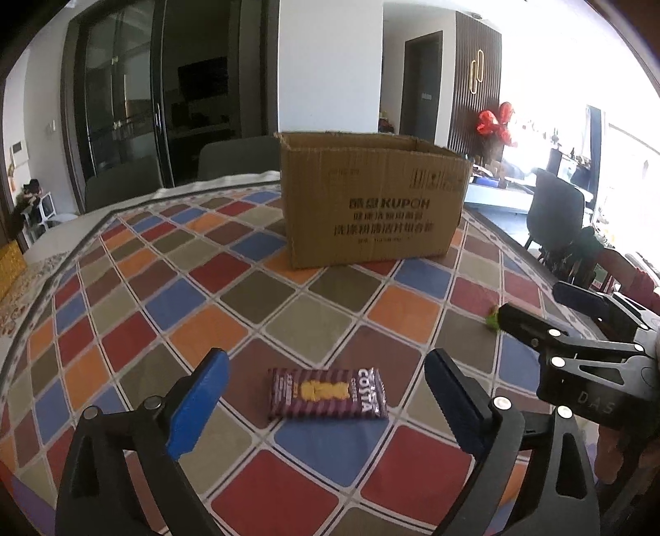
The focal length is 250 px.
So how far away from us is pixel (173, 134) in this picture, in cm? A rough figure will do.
259 cm

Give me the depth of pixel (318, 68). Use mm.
1035 mm

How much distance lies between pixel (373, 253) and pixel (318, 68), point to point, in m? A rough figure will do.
1.35 m

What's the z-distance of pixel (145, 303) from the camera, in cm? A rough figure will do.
26 cm

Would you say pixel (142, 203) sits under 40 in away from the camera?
yes

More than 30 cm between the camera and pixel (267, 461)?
no

